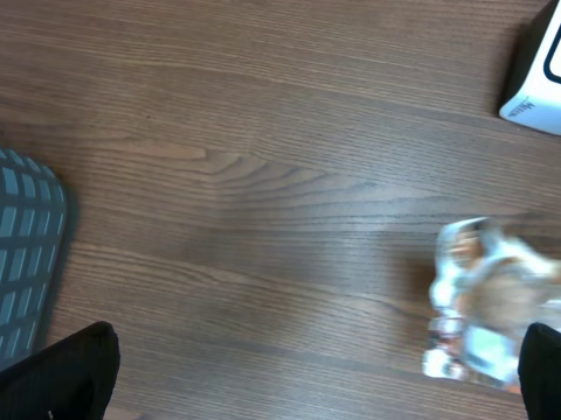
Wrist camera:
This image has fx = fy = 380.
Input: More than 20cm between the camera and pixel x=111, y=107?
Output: Yes
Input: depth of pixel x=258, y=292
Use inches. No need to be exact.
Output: Looks like 16in.
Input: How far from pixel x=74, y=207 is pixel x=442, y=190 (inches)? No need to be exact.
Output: Just about 16in.
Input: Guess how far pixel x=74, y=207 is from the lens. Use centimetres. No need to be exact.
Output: Somewhere near 42cm.
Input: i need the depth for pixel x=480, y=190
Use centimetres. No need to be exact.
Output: About 40cm from the camera.
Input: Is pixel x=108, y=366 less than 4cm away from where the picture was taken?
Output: No
